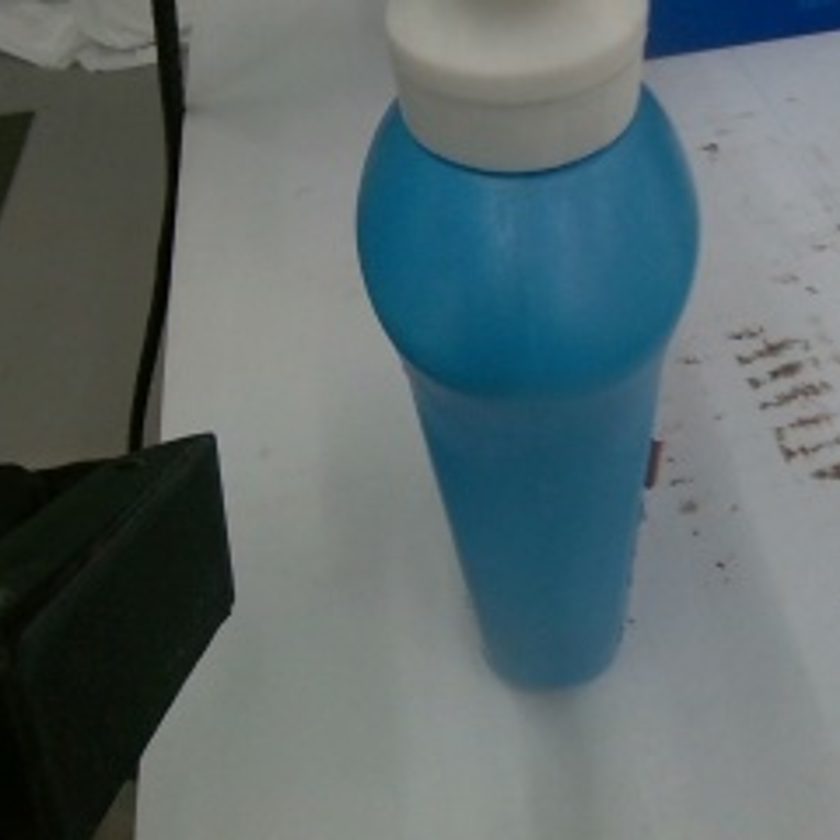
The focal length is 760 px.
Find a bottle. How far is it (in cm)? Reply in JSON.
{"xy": [530, 201], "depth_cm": 9.8}
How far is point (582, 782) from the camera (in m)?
0.214
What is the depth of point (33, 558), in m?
0.066
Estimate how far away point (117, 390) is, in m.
1.151
